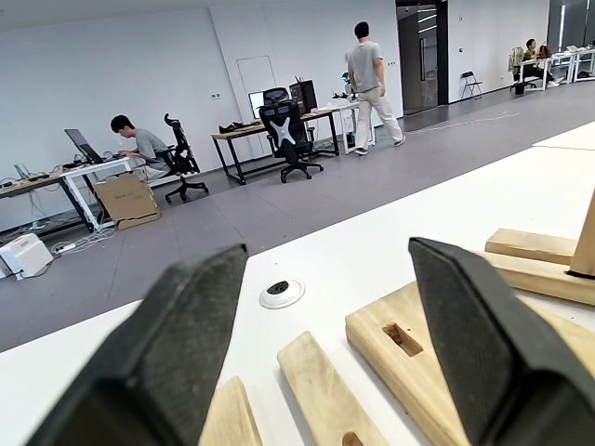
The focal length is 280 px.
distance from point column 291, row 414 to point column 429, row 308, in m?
0.180 meters
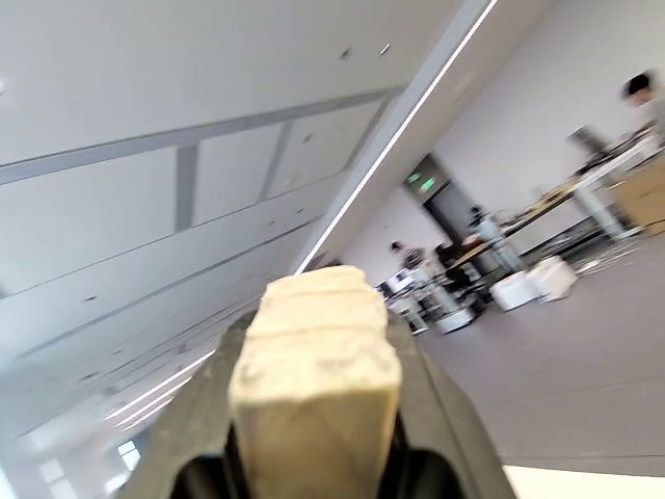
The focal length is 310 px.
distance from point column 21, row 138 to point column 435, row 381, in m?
2.157 meters
